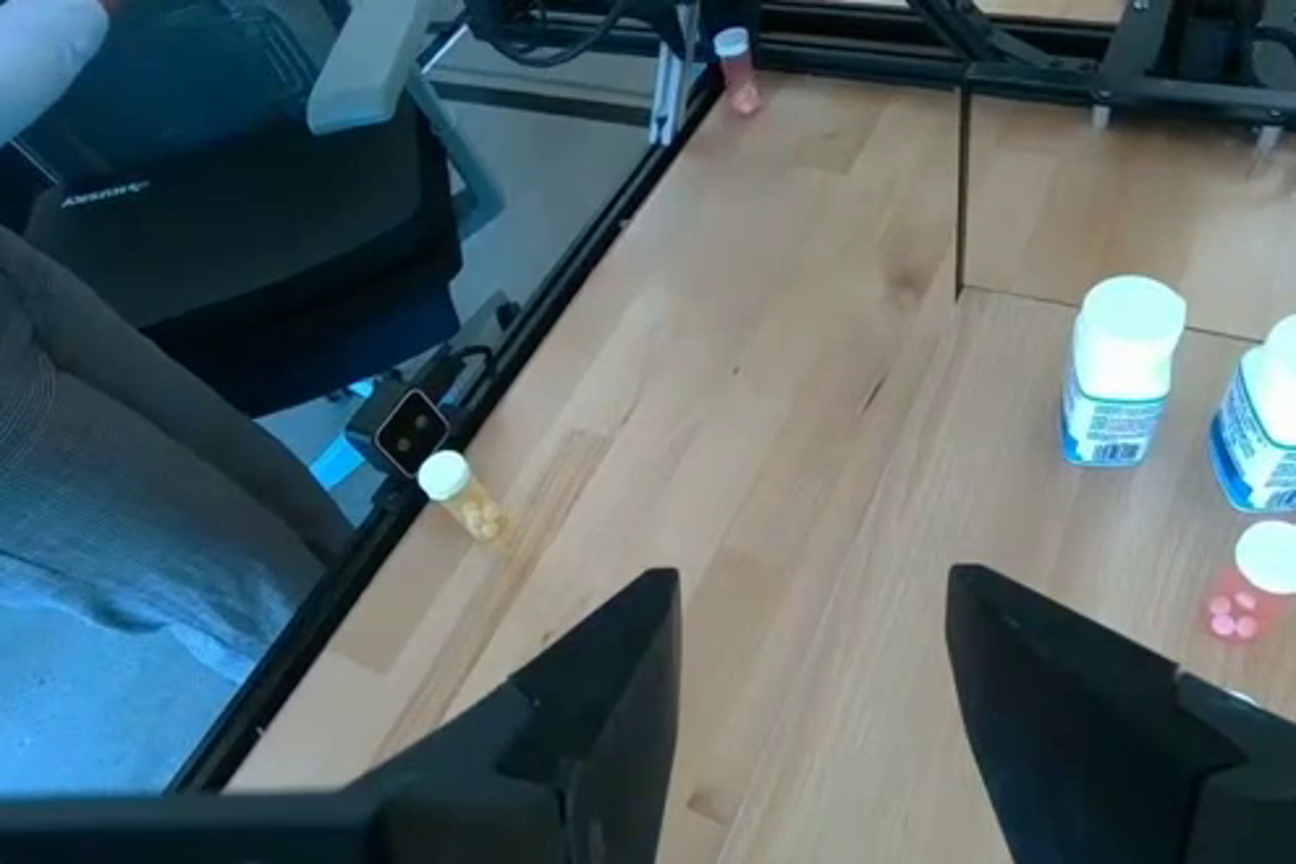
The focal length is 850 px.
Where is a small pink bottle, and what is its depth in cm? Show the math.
Pixel: (1276, 566)
Edge pixels: (1234, 558), (1286, 606)
Apparent span = √((1286 − 1234)² + (606 − 558)²) = 71 px
Physical span ≈ 2.5 cm
Distance from the camera = focal length × physical span ÷ apparent span = 850 × 2.5 ÷ 71 = 29.9 cm
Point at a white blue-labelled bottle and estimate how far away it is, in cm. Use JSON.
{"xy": [1129, 325], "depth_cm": 34.0}
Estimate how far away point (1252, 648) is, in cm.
34.5
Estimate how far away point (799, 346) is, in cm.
53.9
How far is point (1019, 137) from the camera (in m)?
0.61
